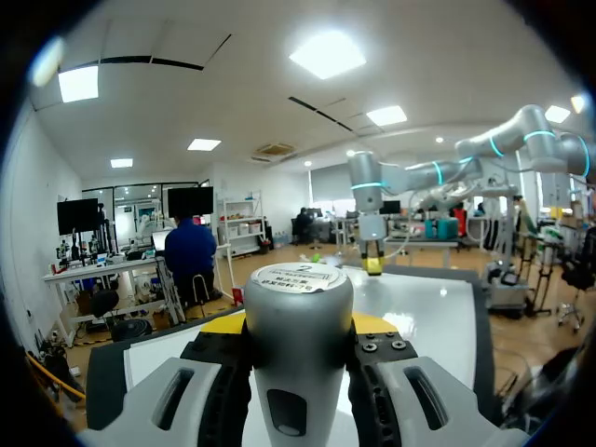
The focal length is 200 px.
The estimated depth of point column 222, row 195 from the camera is 192 in.
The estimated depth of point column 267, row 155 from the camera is 192 in.
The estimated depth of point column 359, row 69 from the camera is 63 in.
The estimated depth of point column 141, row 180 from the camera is 165 in.
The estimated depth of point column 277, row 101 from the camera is 92 in.
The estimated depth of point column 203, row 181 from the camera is 204 in.
